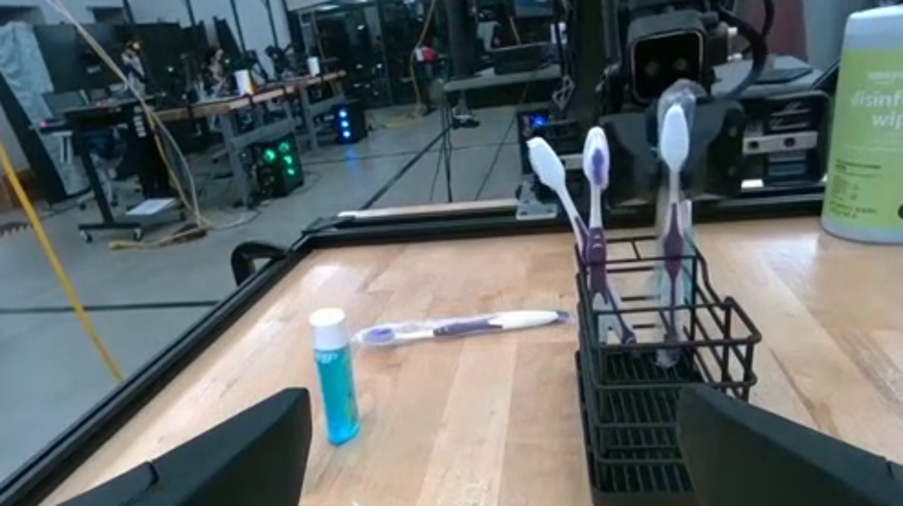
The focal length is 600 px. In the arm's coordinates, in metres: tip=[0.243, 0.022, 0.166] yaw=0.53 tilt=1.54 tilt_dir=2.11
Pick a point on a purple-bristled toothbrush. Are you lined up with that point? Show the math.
Purple-bristled toothbrush: pixel (597, 151)
Where the gripper would land, going straight down: below the image
Gap right in the image ~ 0.087 m
Gap up in the image ~ 0.276 m
Image right, in the arm's axes = (cos(yaw), sin(yaw)) = (cos(0.53), sin(0.53)) = (0.863, 0.506)
Image up, in the arm's axes = (-sin(yaw), cos(yaw)) = (-0.506, 0.863)
Move = gap right * image right + gap up * image up = 0.087 * (0.863, 0.506) + 0.276 * (-0.506, 0.863) = (-0.065, 0.282) m
Goal = tip + move = (0.243, 0.022) + (-0.065, 0.282) = (0.178, 0.304) m
Distance to move = sqrt((-0.065)**2 + 0.282**2) = 0.289 m
Lined up (within 0.02 m)? 0.289 >= 0.02, so no
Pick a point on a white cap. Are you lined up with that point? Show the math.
White cap: pixel (327, 318)
Where the gripper would land, going straight down: below the image
Gap right in the image ~ -0.094 m
Gap up in the image ~ 0.259 m
Image right, in the arm's axes = (cos(yaw), sin(yaw)) = (cos(0.53), sin(0.53)) = (0.863, 0.506)
Image up, in the arm's axes = (-sin(yaw), cos(yaw)) = (-0.506, 0.863)
Move = gap right * image right + gap up * image up = -0.094 * (0.863, 0.506) + 0.259 * (-0.506, 0.863) = (-0.212, 0.176) m
Goal = tip + move = (0.243, 0.022) + (-0.212, 0.176) = (0.031, 0.198) m
Distance to move = sqrt((-0.212)**2 + 0.176**2) = 0.276 m
Lined up (within 0.02 m)? 0.276 >= 0.02, so no
